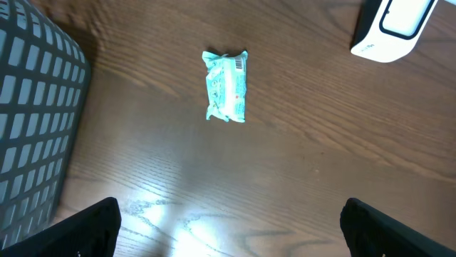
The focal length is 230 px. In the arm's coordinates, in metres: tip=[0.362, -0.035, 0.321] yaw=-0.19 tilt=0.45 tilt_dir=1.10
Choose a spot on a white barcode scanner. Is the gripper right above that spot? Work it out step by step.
White barcode scanner: pixel (395, 26)
Where the gripper would land: (203, 141)
Gap right in the image: about 0.308 m
Gap up in the image: about 0.197 m
Image right, in the arm's axes = (cos(yaw), sin(yaw)) = (cos(-0.19), sin(-0.19)) = (0.982, -0.189)
Image up, in the arm's axes = (-sin(yaw), cos(yaw)) = (0.189, 0.982)
Move = gap right * image right + gap up * image up = 0.308 * (0.982, -0.189) + 0.197 * (0.189, 0.982) = (0.340, 0.135) m
Target = tip + move = (0.362, -0.035) + (0.340, 0.135) = (0.702, 0.100) m
Distance to move = sqrt(0.340^2 + 0.135^2) = 0.366 m
Lined up (within 0.02 m)? 0.366 >= 0.02, so no
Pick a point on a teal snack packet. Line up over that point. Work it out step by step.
Teal snack packet: pixel (227, 85)
Where the gripper would land: (203, 141)
Gap right in the image: about 0.037 m
Gap up in the image: about 0.097 m
Image right, in the arm's axes = (cos(yaw), sin(yaw)) = (cos(-0.19), sin(-0.19)) = (0.982, -0.189)
Image up, in the arm's axes = (-sin(yaw), cos(yaw)) = (0.189, 0.982)
Move = gap right * image right + gap up * image up = 0.037 * (0.982, -0.189) + 0.097 * (0.189, 0.982) = (0.055, 0.088) m
Target = tip + move = (0.362, -0.035) + (0.055, 0.088) = (0.417, 0.053) m
Distance to move = sqrt(0.055^2 + 0.088^2) = 0.104 m
Lined up to begin with (within 0.02 m)? 0.104 >= 0.02, so no
